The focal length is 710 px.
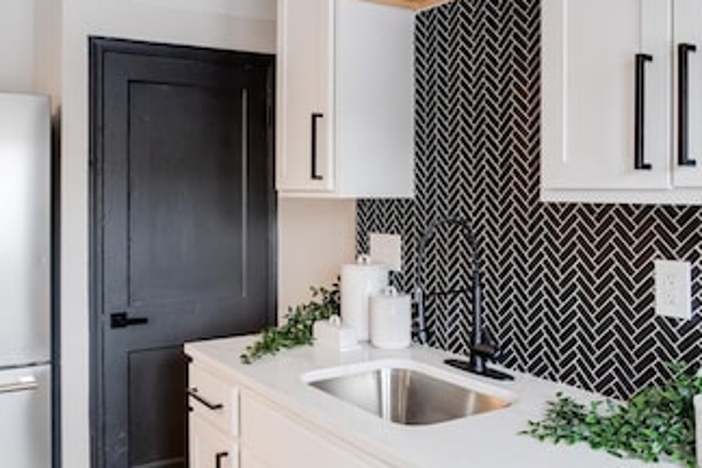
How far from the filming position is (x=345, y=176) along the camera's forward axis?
2.32 meters

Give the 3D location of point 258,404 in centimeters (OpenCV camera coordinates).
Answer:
(-26, 47, 200)

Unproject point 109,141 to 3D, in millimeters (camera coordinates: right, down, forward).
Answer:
(-1043, -399, 3004)

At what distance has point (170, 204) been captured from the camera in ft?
10.4

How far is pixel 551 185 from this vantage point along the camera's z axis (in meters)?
1.61

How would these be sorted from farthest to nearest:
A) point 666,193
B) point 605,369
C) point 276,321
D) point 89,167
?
1. point 276,321
2. point 89,167
3. point 605,369
4. point 666,193

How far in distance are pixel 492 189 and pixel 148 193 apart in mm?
1627

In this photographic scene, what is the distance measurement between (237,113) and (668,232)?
213 cm

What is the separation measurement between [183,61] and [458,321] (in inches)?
68.3

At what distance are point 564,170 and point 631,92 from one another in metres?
0.22

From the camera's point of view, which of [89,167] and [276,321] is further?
[276,321]

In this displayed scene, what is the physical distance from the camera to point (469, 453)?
4.81 ft

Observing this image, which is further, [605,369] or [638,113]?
[605,369]

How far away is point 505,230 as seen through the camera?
2.15 meters

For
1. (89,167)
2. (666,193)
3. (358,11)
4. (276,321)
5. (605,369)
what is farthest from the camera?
(276,321)

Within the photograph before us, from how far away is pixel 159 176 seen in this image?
3.15m

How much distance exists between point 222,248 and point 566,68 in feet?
6.99

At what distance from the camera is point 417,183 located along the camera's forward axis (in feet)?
8.15

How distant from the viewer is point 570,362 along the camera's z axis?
1966 mm

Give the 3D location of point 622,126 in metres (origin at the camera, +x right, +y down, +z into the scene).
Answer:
(0.54, -0.21, 1.45)

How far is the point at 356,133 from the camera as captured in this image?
2344 millimetres

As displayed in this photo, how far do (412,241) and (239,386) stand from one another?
0.82m

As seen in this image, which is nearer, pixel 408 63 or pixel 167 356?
pixel 408 63
